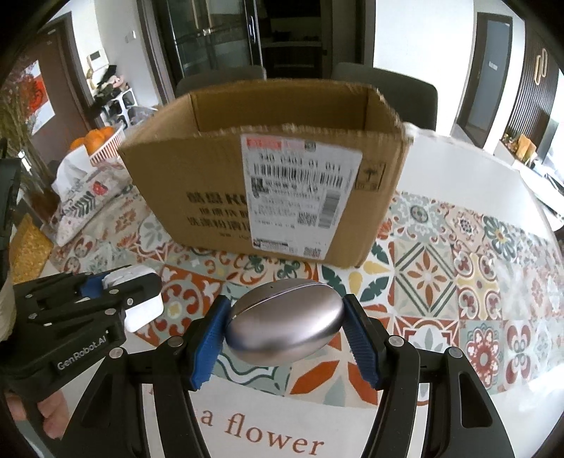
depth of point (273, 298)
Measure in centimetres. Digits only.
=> 10.1
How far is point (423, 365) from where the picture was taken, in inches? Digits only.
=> 2.3
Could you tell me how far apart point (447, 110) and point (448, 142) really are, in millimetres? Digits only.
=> 1008
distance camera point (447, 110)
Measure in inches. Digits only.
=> 36.2
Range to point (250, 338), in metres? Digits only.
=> 0.090
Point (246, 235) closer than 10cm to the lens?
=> Nope
